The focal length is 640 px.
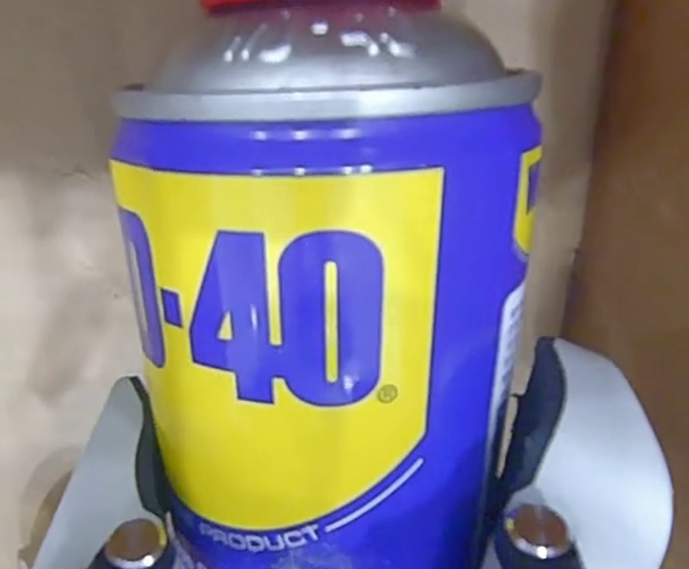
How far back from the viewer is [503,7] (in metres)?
0.132

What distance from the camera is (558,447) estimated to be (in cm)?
9.1

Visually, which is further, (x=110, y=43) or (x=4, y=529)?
(x=4, y=529)

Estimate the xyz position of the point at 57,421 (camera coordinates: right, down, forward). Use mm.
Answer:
(-75, 36, 157)

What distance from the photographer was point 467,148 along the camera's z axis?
0.078m

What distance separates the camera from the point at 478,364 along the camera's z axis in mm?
89

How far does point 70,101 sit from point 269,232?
0.078 meters

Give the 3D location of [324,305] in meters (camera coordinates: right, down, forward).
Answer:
(-0.003, 0.003, 0.078)

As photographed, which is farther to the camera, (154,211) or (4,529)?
(4,529)

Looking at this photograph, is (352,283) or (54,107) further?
(54,107)

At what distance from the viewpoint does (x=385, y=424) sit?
3.30 inches

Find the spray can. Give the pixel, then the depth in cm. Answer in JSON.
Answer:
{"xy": [298, 241], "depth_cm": 7.6}

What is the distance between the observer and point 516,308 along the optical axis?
93 millimetres

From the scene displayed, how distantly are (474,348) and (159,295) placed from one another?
0.144 ft

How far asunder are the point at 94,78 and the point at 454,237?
88mm

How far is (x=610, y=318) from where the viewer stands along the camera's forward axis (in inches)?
5.49

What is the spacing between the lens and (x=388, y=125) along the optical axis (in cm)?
7.4
